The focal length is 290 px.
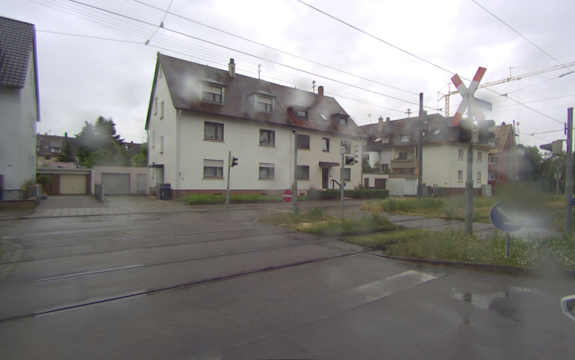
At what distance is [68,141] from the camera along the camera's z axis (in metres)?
71.4

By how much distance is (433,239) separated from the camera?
603cm

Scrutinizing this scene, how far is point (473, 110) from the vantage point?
6.88 m

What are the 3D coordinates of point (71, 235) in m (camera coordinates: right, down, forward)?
(-5.57, 1.31, 7.53)

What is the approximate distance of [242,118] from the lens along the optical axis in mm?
24041

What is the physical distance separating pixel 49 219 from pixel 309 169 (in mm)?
20880

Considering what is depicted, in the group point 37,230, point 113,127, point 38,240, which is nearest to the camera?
point 38,240

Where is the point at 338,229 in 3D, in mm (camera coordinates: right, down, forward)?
(1415, 1330, 8569)

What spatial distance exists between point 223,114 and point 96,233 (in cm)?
1642

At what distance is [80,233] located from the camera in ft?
25.7

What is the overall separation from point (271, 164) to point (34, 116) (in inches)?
767

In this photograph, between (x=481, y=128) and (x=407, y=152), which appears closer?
(x=481, y=128)

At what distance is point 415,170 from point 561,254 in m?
37.6

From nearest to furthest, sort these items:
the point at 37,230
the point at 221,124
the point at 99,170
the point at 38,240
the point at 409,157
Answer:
the point at 38,240
the point at 37,230
the point at 221,124
the point at 99,170
the point at 409,157

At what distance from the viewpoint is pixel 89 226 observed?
879cm

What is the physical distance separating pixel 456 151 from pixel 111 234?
41580 millimetres

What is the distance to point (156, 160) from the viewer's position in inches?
989

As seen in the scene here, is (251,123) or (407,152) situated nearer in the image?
(251,123)

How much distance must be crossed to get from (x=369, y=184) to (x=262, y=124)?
13643 mm

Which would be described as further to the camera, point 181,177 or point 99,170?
point 99,170

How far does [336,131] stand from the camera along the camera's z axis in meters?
30.4

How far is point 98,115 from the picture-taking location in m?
62.3

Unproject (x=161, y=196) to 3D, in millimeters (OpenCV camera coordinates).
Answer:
(-9261, 985, 21324)
